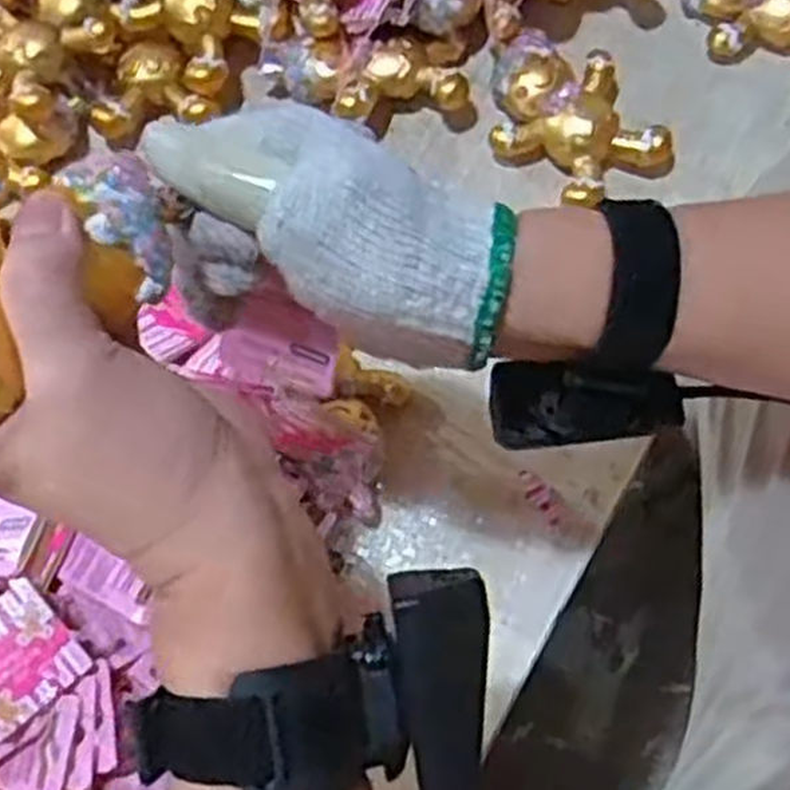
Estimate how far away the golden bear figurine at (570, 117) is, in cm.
58.7
